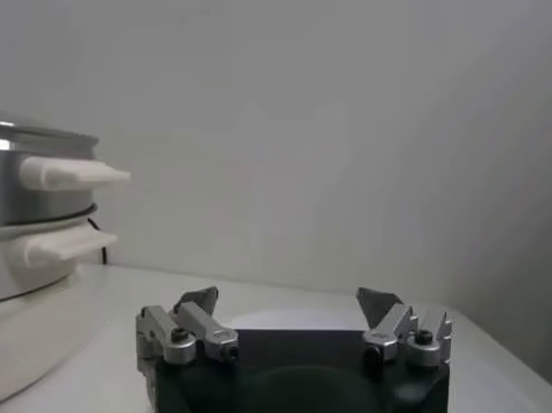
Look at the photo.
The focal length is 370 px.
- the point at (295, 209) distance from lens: 654 mm
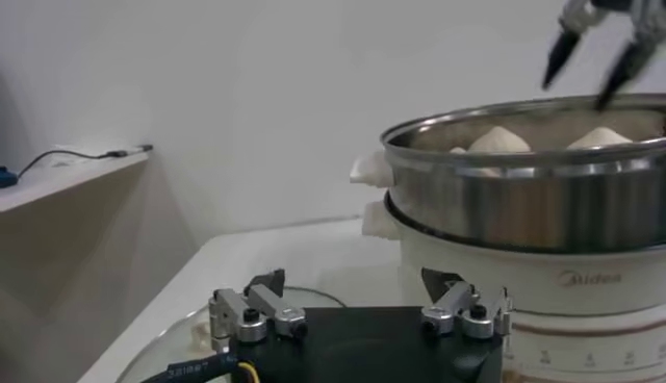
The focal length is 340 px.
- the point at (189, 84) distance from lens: 698 mm
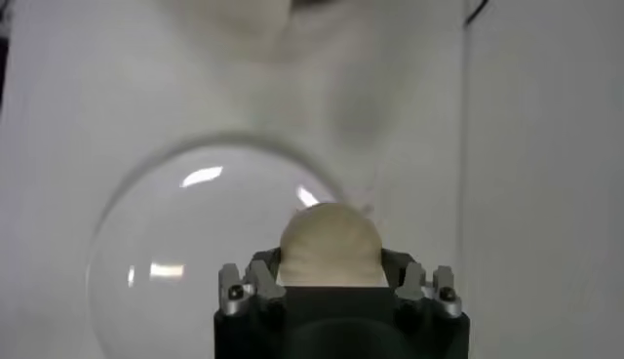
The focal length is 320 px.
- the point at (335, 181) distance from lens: 395 mm
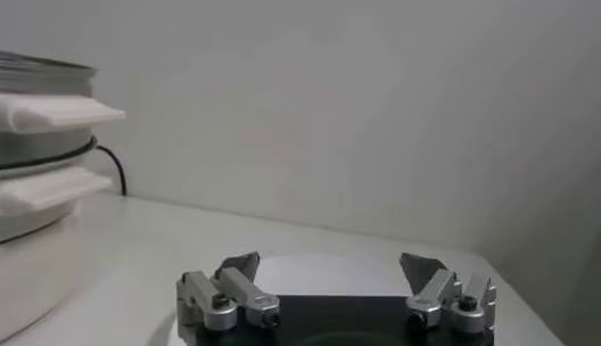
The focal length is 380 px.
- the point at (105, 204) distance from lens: 616 mm
